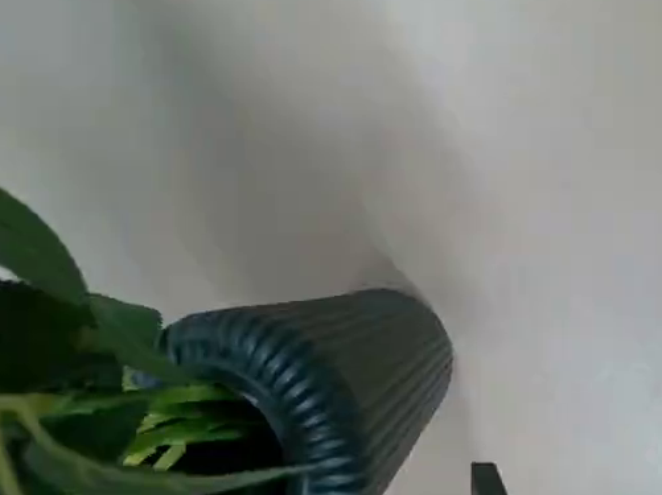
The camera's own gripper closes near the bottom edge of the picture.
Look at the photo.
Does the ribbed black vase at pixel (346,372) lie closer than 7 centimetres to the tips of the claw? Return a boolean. true
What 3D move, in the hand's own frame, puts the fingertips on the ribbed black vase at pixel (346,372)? left 1.0 centimetres, up 2.6 centimetres, forward 2.5 centimetres
